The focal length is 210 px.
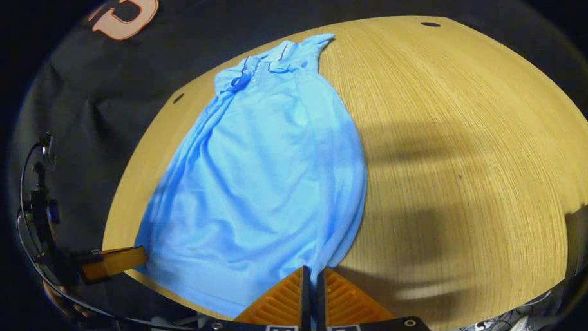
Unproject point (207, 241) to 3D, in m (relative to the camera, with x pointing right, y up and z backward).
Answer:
(-0.090, -0.086, -0.185)

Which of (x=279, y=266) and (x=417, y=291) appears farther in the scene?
(x=279, y=266)

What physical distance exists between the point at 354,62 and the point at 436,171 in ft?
0.79

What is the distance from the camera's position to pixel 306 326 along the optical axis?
0.07 metres

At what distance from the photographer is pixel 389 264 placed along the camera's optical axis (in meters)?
0.11

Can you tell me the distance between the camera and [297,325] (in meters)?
0.07

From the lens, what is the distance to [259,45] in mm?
572

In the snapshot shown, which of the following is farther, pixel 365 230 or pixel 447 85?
pixel 447 85

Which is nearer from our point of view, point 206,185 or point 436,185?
point 436,185

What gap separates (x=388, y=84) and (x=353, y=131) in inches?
4.07

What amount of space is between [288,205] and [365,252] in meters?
0.08

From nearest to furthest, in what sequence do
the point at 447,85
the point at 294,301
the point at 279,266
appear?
the point at 294,301
the point at 279,266
the point at 447,85

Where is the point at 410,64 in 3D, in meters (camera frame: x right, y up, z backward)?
(0.161, 0.170, -0.228)

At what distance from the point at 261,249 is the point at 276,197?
0.06 metres

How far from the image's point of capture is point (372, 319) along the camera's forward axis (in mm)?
66

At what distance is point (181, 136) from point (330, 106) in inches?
12.28

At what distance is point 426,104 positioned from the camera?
178 millimetres

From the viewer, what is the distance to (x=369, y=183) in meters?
0.16

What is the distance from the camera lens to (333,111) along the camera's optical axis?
213 mm

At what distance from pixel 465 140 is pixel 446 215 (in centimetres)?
8.4

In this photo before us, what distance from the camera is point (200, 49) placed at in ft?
1.80

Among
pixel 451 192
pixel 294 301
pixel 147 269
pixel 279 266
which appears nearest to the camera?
pixel 294 301

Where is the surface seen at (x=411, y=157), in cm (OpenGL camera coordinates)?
(9.8, 1.0, -15.3)
